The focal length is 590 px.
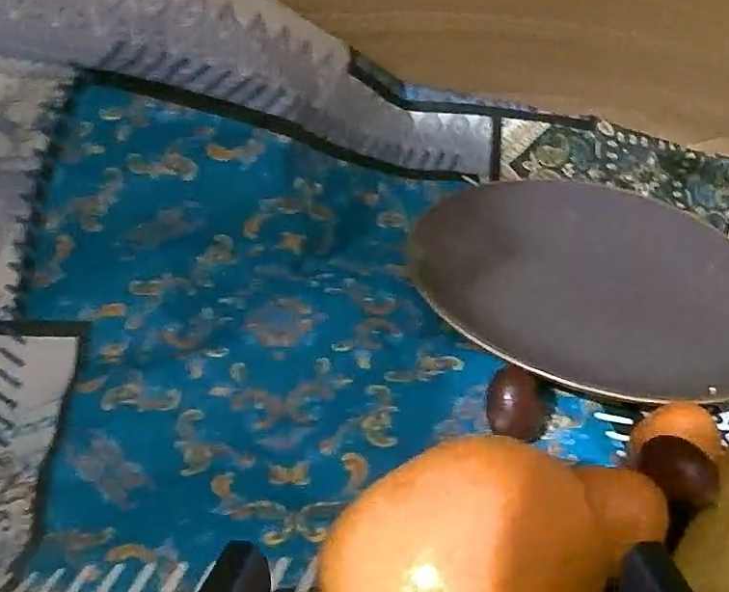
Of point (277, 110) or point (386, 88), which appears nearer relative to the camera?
point (277, 110)

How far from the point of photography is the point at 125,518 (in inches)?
6.76

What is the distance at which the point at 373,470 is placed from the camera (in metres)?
0.19

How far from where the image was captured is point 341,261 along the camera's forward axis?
0.30 metres

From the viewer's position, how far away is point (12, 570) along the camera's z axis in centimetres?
14.9

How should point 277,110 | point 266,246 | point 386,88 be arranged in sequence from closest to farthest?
point 277,110 → point 266,246 → point 386,88

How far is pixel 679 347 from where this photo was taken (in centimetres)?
23.8

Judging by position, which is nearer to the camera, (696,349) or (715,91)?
(696,349)

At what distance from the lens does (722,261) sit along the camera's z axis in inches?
11.26

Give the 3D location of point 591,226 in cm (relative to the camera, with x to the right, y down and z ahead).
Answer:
(12.9, -4.3, 32.3)

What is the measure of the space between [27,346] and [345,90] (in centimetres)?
19.8

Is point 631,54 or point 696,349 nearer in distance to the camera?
point 696,349

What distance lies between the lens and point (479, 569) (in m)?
0.10

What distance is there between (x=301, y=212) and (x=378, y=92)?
0.310 ft

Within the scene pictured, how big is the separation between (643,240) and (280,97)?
0.690 ft

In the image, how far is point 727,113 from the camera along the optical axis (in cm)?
38.3

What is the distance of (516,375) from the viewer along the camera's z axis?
0.665 ft

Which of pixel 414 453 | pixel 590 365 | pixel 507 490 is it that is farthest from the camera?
pixel 590 365

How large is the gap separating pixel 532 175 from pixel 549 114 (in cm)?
4.5

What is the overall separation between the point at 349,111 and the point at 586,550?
25.9 cm

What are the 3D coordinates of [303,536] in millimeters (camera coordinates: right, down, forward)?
(-19, 70, 164)

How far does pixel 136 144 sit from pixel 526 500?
207mm

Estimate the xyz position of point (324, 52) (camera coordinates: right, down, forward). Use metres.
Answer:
(-0.022, -0.122, 0.278)
